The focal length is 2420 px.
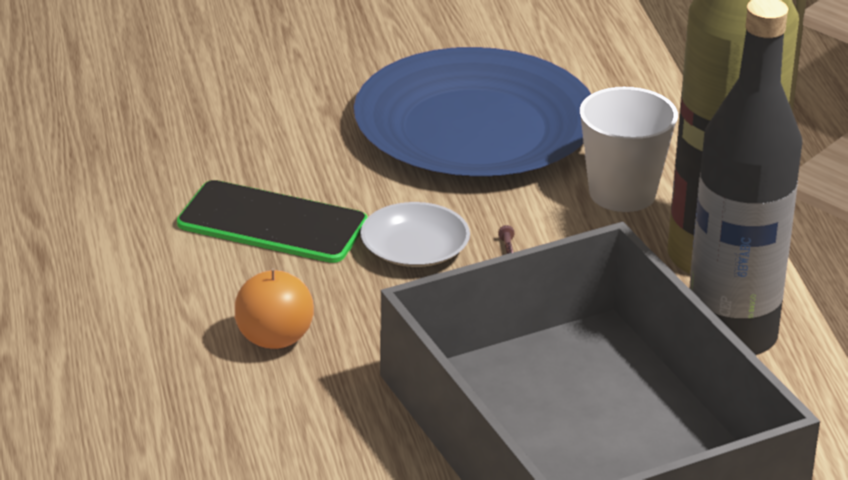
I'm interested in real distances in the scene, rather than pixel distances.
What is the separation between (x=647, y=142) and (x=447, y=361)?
0.360 metres

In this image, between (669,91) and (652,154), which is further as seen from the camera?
(669,91)

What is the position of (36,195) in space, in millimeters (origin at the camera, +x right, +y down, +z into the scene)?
(-340, -39, 2125)

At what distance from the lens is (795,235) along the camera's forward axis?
3255 millimetres

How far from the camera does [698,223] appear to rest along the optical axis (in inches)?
75.19

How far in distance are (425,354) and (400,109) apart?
464 mm

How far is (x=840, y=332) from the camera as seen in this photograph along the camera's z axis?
307.9 centimetres

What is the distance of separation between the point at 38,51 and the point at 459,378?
72.9cm

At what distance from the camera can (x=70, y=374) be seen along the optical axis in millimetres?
1918

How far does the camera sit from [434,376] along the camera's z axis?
5.963 feet

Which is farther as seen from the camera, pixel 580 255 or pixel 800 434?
pixel 580 255

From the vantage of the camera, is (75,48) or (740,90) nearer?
(740,90)

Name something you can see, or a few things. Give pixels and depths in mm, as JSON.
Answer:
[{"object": "cup", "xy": [626, 145], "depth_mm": 2065}, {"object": "plate", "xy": [473, 111], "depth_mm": 2243}]

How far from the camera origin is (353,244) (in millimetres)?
2068

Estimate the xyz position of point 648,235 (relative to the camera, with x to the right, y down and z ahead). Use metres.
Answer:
(0.194, -0.004, 2.089)

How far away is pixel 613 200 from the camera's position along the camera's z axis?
6.927ft

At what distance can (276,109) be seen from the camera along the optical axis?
2.248 m

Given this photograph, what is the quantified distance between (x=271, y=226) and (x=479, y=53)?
1.086 feet
